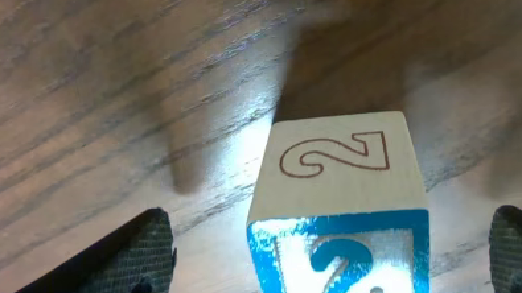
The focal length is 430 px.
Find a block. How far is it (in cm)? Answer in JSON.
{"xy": [338, 213], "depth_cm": 6.7}
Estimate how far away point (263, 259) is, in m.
0.071
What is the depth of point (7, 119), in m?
0.096
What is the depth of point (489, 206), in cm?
10.3
